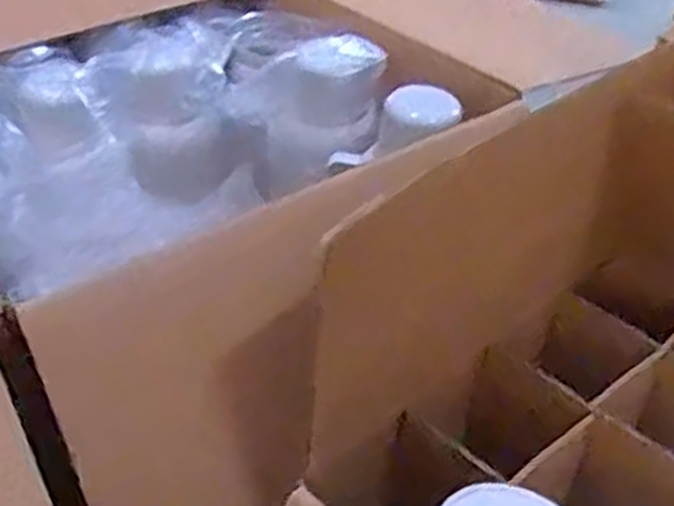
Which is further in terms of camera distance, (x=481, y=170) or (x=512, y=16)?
(x=512, y=16)

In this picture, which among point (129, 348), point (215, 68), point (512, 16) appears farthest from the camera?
point (512, 16)

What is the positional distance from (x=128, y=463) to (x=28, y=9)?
850mm

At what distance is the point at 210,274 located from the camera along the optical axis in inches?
25.70

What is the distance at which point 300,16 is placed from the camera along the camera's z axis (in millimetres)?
992

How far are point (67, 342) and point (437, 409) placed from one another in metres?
0.307

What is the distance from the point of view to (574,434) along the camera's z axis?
27.53 inches

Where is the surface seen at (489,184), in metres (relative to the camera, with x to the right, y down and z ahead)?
(0.123, -0.055, 0.721)

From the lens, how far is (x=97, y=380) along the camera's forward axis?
0.645 meters

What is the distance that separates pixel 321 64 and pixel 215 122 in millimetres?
133

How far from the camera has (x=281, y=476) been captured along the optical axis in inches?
28.00

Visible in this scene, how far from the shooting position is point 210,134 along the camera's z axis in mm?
982

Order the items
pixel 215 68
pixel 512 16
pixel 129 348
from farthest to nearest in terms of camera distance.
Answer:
pixel 512 16 → pixel 215 68 → pixel 129 348

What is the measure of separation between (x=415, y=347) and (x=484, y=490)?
0.495 ft

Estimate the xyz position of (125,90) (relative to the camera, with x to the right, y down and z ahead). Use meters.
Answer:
(-0.216, -0.165, 0.919)

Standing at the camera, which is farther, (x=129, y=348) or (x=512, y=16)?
(x=512, y=16)

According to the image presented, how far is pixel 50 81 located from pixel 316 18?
0.971 ft

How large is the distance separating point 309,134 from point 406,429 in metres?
0.371

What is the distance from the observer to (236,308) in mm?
672

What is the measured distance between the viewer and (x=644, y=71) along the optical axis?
0.717 meters

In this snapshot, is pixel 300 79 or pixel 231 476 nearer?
pixel 231 476

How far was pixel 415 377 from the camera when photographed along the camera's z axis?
2.400 ft

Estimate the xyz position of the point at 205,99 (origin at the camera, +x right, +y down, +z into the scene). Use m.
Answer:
(-0.141, -0.163, 0.961)
